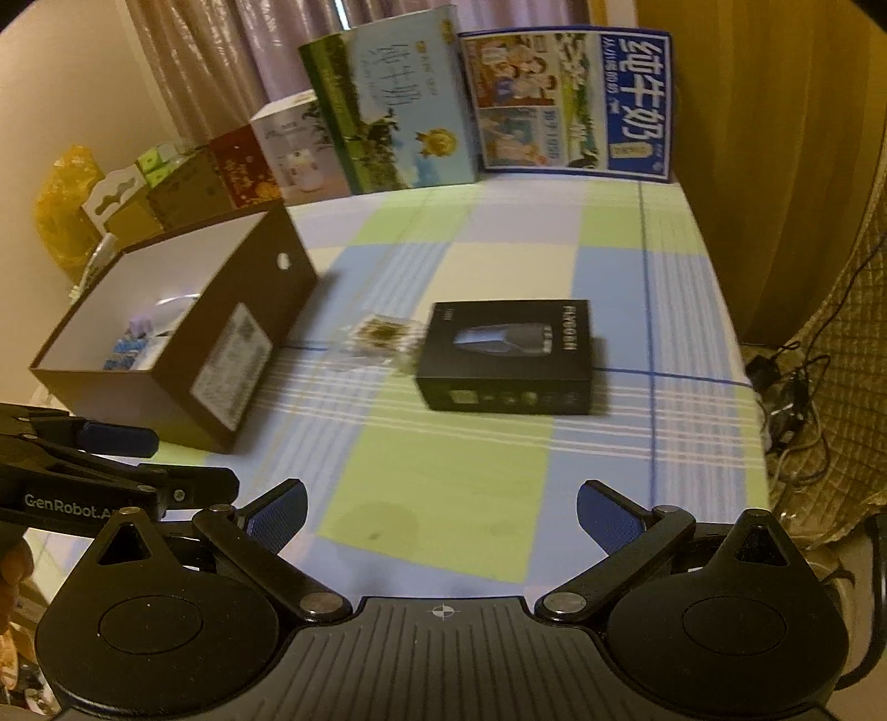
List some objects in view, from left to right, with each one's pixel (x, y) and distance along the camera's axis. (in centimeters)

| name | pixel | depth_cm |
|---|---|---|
| clear plastic packet | [107, 249] | 90.7 |
| brown cardboard box | [251, 272] | 35.2 |
| white box | [292, 135] | 52.8 |
| clear plastic packet | [374, 339] | 35.1 |
| blue milk carton box | [391, 92] | 45.2 |
| black box | [521, 356] | 28.2 |
| blue milk carton box | [577, 100] | 42.9 |
| black power adapter | [763, 372] | 52.6 |

